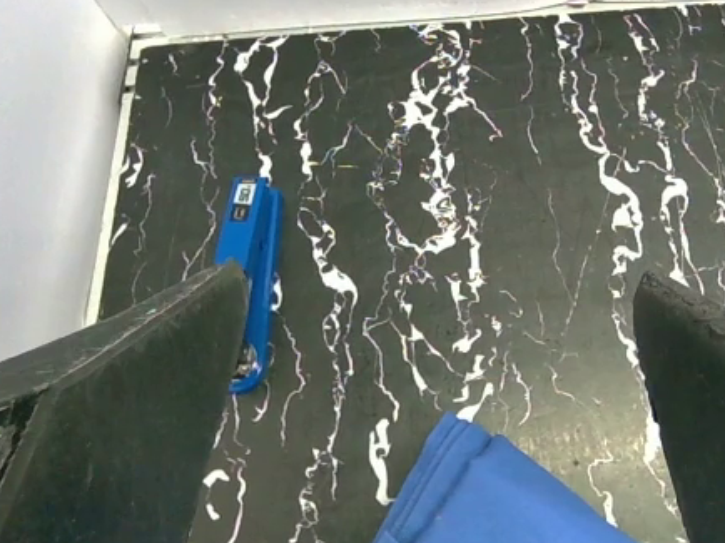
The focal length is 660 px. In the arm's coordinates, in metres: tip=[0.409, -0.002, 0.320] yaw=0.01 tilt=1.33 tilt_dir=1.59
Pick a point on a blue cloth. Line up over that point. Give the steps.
Blue cloth: at (480, 523)
Going straight down, the gripper lands at: (449, 431)
Offset right in the image ≈ 0.017 m
Offset up in the image ≈ -0.048 m
Image right, in the arm's axes = (cos(yaw), sin(yaw)) = (cos(0.01), sin(0.01)) = (1.000, 0.010)
Image up, in the arm's axes = (-sin(yaw), cos(yaw)) = (-0.010, 1.000)
Move = offset right × image right + offset up × image up = 0.017 × (1.000, 0.010) + (-0.048) × (-0.010, 1.000) = (0.017, -0.048) m
Goal = tip + move = (0.409, -0.002) + (0.017, -0.048) = (0.426, -0.050) m
Distance to move = √(0.017² + (-0.048)²) = 0.051 m
Lined up before moving (within 0.02 m)? 0.051 ≥ 0.02, so no
